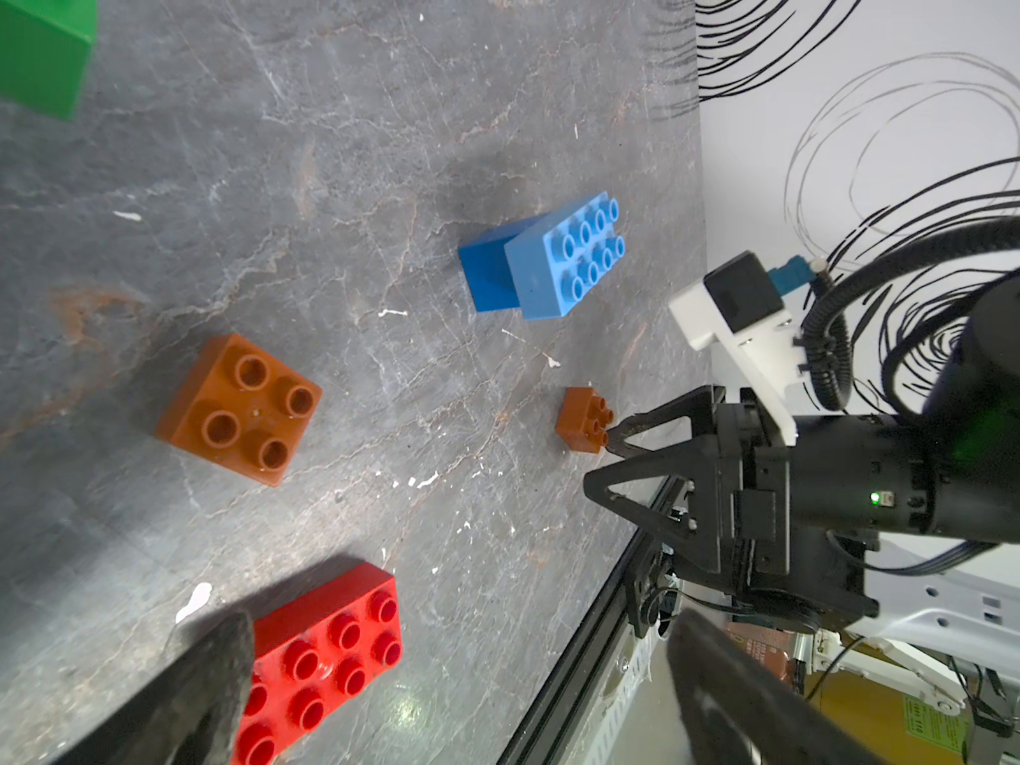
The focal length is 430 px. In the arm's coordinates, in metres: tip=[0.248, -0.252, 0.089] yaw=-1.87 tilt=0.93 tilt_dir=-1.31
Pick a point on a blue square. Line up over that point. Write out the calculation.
Blue square: at (486, 283)
Where the gripper would land: (282, 537)
Gap right in the picture ~ 0.097 m
Gap up in the picture ~ 0.095 m
Picture right, in the arm's axes = (cos(yaw), sin(yaw)) = (cos(-1.87), sin(-1.87)) = (-0.295, -0.956)
Picture up, in the arm's axes = (-sin(yaw), cos(yaw)) = (0.956, -0.295)
Move = gap right * picture right + gap up * picture up = 0.097 * (-0.295, -0.956) + 0.095 * (0.956, -0.295) = (0.062, -0.121) m
Goal = tip + move = (0.248, -0.252) + (0.062, -0.121) = (0.310, -0.373) m
Length of the move = sqrt(0.062**2 + (-0.121)**2) = 0.136 m
Already lined up (within 0.02 m)? 0.136 >= 0.02, so no
